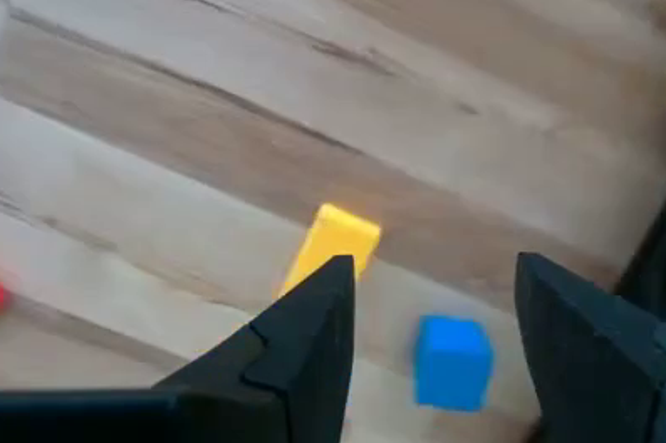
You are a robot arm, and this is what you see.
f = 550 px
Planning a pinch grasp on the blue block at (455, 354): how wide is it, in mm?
Around 35 millimeters
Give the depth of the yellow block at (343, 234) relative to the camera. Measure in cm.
Around 24.9 centimeters
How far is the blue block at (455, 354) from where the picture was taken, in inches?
Around 9.5 inches
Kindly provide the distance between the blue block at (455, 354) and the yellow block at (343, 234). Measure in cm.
Around 7.3 centimeters
